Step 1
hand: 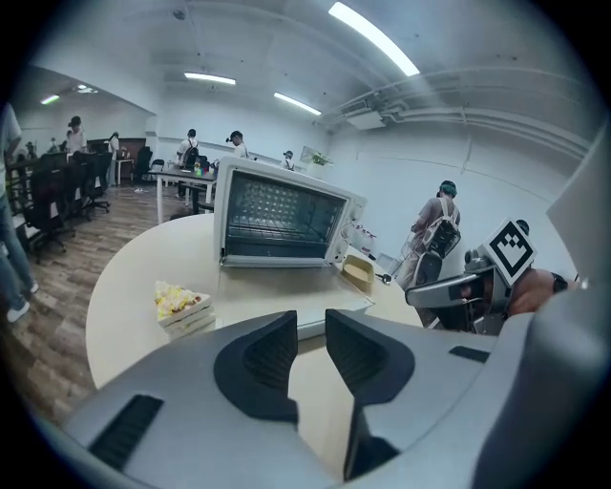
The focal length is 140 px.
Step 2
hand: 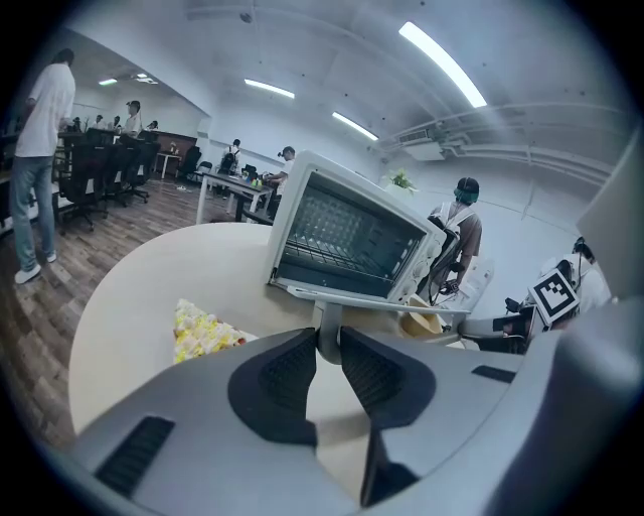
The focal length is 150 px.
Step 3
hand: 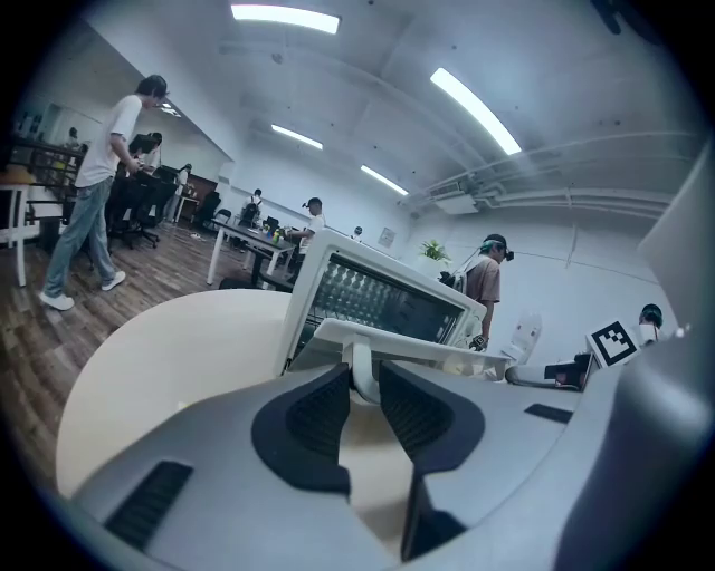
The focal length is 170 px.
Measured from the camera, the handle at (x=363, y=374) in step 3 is 0.11 metres away.
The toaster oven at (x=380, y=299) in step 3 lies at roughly 0.54 metres from the camera.
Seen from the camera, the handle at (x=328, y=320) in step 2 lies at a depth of 0.10 metres.
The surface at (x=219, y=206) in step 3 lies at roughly 3.47 metres from the camera.
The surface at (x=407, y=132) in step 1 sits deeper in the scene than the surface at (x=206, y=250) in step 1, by 1.79 metres.
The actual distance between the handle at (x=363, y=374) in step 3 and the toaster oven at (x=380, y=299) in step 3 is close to 0.44 metres.
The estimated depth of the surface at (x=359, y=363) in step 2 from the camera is 0.08 metres.
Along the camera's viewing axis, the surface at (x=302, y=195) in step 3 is 3.94 metres out.
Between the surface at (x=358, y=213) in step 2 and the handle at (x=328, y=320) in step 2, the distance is 0.49 metres.
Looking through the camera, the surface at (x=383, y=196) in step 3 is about 4.45 metres away.
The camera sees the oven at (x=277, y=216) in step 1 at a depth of 0.61 metres.
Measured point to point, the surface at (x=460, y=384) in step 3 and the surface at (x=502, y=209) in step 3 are 3.80 metres apart.
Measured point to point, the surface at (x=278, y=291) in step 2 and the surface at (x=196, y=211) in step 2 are 2.89 metres apart.
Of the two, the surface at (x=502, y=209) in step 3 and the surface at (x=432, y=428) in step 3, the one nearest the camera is the surface at (x=432, y=428) in step 3.
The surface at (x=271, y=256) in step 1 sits 0.41 metres from the camera.
